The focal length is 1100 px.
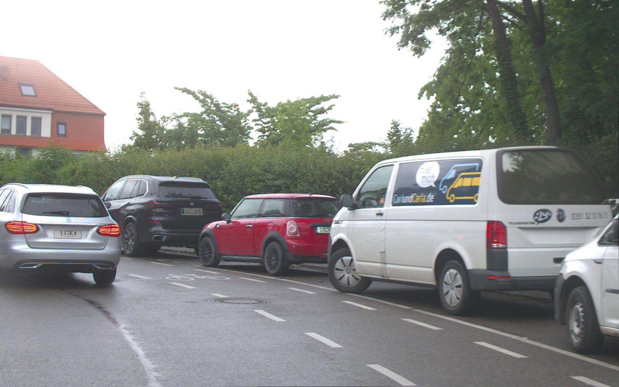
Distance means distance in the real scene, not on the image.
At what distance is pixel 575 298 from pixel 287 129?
798 inches

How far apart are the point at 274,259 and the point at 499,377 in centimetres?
1009

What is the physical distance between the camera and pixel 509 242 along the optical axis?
12483 mm

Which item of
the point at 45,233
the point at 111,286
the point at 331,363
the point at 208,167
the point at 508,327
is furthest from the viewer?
the point at 208,167

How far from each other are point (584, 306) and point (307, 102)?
2104 cm

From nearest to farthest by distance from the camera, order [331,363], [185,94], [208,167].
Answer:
1. [331,363]
2. [208,167]
3. [185,94]

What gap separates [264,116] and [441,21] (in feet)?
47.5

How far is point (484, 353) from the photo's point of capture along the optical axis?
10.6 m

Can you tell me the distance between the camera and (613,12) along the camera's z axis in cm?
1787

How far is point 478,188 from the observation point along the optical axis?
12967 millimetres

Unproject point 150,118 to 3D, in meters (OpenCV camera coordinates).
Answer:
(-5.21, -2.35, 36.56)

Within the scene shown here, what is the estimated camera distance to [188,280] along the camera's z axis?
18.5 metres

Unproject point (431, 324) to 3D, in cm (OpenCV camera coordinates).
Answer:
(145, 157, 1291)

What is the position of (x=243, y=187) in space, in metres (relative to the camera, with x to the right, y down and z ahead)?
(-1.61, -0.05, 28.06)

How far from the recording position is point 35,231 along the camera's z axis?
1470 centimetres

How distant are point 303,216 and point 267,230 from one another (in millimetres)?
937

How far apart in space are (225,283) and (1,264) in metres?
3.95

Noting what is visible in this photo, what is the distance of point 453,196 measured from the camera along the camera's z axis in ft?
44.1

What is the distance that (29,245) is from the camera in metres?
14.7

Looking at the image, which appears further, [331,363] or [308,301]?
[308,301]

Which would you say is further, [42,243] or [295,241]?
[295,241]

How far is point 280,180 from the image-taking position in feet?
86.6

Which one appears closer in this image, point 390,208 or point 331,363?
point 331,363
